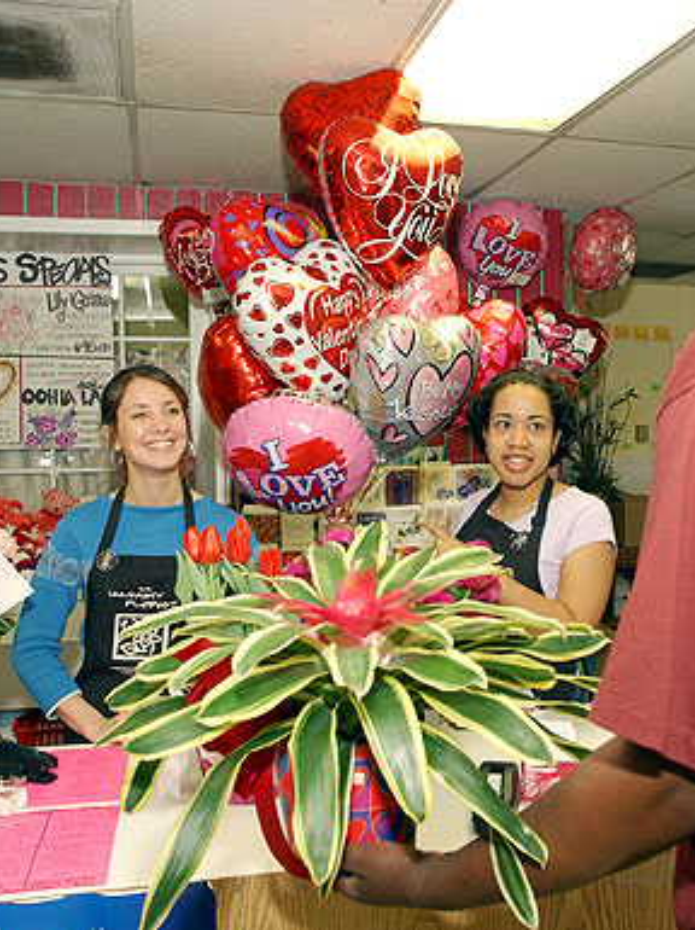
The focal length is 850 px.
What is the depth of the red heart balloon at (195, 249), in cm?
344.7
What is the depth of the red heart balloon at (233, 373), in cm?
287.5
